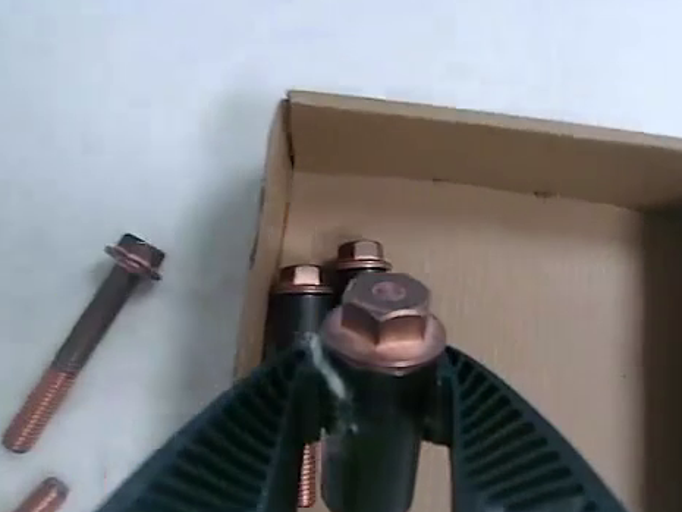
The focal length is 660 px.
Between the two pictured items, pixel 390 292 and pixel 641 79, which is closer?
pixel 390 292

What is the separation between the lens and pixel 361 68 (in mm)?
255

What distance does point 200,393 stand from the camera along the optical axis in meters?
0.221

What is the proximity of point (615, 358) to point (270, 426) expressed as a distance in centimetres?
16.0

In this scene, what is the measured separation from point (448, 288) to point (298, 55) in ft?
0.350

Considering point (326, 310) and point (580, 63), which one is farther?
point (580, 63)

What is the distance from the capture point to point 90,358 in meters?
0.224

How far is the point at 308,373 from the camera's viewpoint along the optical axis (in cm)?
11.9

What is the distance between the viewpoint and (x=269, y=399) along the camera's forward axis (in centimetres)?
11.1

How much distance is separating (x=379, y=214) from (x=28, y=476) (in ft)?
0.457

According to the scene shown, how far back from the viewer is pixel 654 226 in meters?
0.237

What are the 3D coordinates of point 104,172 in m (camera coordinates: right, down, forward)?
(-0.083, -0.030, 0.242)

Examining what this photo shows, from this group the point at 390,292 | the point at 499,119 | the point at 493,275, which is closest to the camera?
the point at 390,292

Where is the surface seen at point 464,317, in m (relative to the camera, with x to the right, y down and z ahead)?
(0.043, 0.021, 0.227)

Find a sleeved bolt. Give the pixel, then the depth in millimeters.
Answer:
[382,324], 113 millimeters

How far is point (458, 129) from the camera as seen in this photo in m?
0.200

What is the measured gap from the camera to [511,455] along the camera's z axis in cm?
9.4

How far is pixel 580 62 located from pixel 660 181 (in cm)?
6.8

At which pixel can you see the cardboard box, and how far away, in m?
(584, 294), 0.230 m
